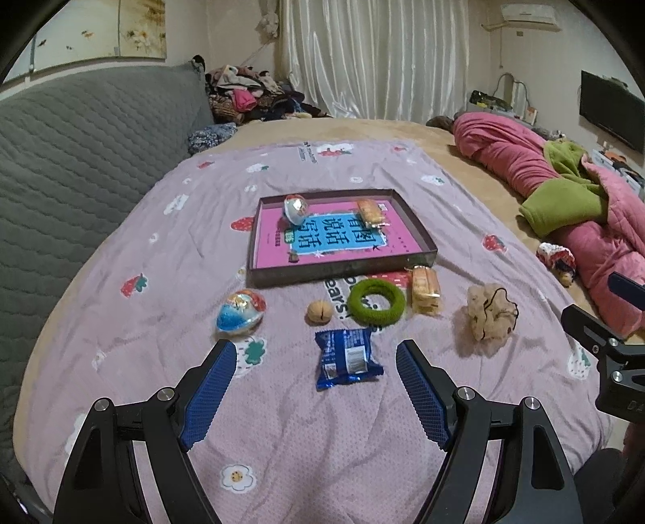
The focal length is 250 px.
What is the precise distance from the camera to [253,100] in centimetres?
139.9

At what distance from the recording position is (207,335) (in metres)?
0.303

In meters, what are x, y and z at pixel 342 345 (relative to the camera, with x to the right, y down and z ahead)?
(0.027, 0.078, 0.271)

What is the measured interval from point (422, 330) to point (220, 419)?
265 millimetres

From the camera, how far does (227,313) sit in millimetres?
285

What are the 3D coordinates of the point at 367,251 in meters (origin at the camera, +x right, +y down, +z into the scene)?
(0.086, -0.043, 0.426)

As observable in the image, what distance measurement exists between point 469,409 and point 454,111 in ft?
11.505

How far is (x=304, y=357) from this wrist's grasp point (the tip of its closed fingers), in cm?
16.6

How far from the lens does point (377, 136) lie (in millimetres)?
1031

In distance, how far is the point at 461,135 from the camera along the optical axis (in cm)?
79.7

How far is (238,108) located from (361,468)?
1936 mm

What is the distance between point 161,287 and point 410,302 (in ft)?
1.305

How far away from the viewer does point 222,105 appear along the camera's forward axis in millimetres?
1389

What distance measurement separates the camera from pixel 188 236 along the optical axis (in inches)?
18.45

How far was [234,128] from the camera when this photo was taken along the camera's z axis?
1.266 metres

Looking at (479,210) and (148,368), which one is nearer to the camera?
(148,368)

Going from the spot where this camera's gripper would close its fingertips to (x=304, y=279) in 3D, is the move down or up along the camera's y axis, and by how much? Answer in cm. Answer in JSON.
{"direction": "up", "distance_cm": 3.0}

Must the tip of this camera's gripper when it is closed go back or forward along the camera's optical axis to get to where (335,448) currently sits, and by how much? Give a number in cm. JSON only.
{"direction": "forward", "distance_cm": 6.8}

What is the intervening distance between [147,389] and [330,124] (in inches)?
58.62

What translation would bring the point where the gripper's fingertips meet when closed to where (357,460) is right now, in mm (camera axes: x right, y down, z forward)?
(38, 141, 57)

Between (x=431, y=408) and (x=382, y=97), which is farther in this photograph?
(x=382, y=97)

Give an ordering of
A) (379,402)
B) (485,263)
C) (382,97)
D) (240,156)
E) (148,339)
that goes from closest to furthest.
(379,402), (148,339), (485,263), (240,156), (382,97)

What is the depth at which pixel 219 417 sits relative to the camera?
8.77 inches

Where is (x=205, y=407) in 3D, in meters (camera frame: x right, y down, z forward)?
(-0.043, 0.050, 0.078)

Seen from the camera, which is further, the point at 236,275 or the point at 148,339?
the point at 236,275

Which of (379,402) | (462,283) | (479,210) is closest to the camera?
(379,402)

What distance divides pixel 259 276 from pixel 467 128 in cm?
101.1
